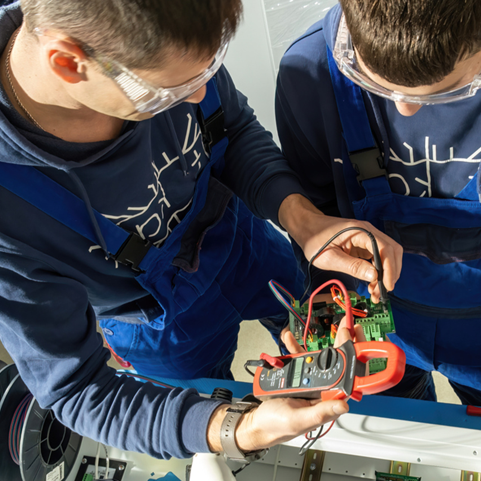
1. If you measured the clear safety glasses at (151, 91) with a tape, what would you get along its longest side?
around 167 mm
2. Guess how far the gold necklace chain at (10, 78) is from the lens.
around 664 mm
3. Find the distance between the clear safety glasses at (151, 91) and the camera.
around 639 mm
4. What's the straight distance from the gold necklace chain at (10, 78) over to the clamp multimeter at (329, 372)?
around 436 mm
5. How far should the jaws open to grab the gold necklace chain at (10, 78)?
around 3 mm
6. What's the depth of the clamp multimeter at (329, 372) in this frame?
around 729 mm
